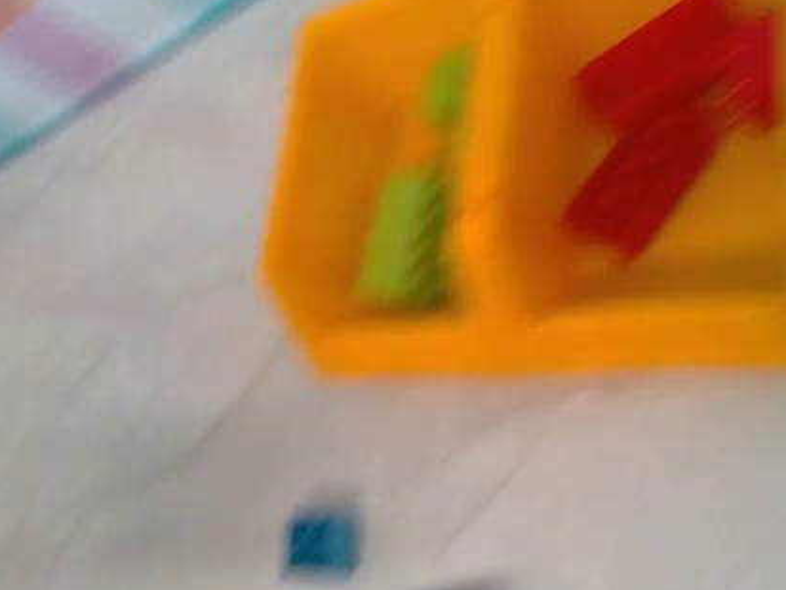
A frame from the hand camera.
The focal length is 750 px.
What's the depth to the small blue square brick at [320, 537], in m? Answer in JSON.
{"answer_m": 0.378}

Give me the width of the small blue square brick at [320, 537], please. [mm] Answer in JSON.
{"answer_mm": 35}

